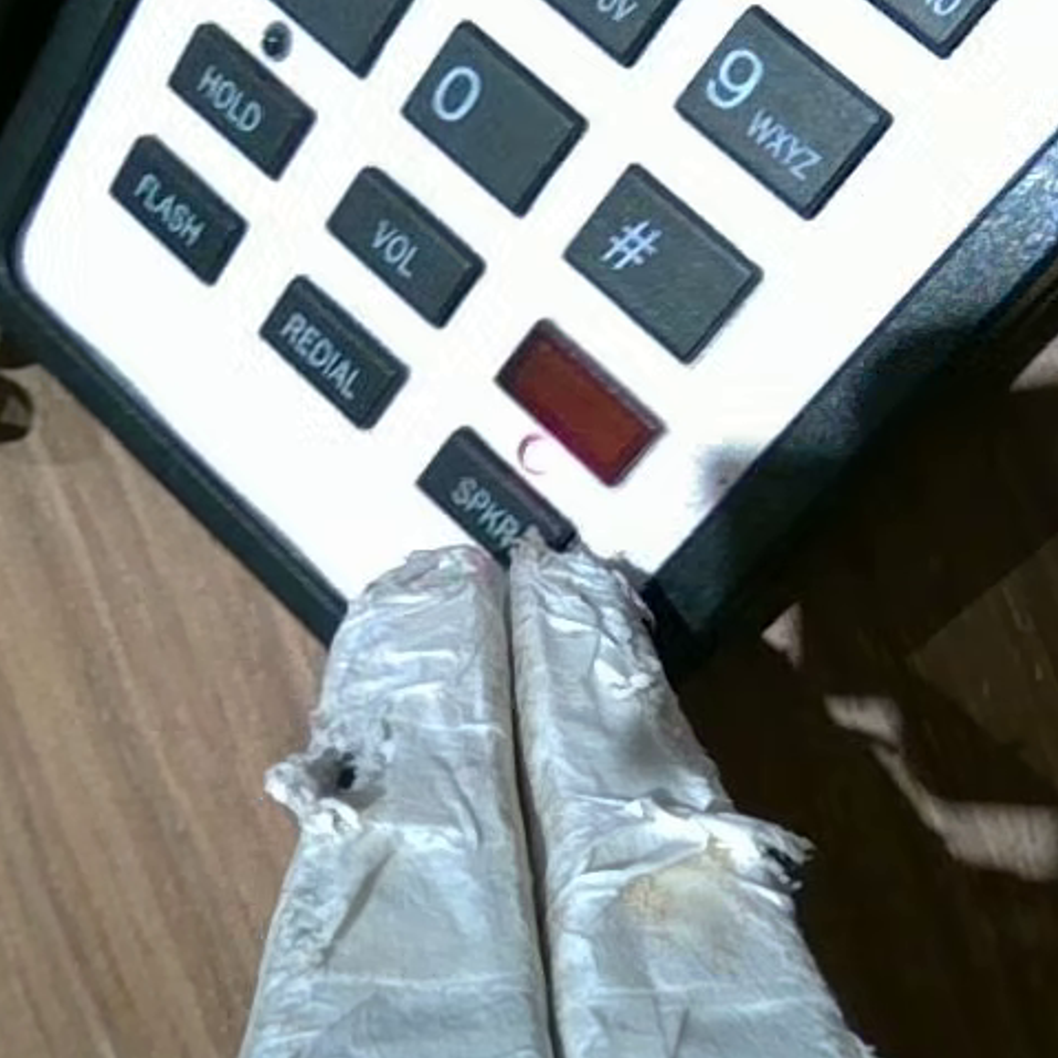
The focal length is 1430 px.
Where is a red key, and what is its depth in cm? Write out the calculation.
Pixel: (577, 405)
Edges: (519, 348), (640, 461)
Size in the image = √((640 − 519)² + (461 − 348)²) = 166 px
Real size ≈ 1.5 cm
Depth = focal length × real size ÷ size in the image = 1430 × 1.5 ÷ 166 = 12.9 cm
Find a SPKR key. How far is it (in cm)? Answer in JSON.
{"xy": [484, 498], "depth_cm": 13.7}
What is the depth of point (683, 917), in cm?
8.7
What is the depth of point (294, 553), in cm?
15.0
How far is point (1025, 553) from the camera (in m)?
0.151
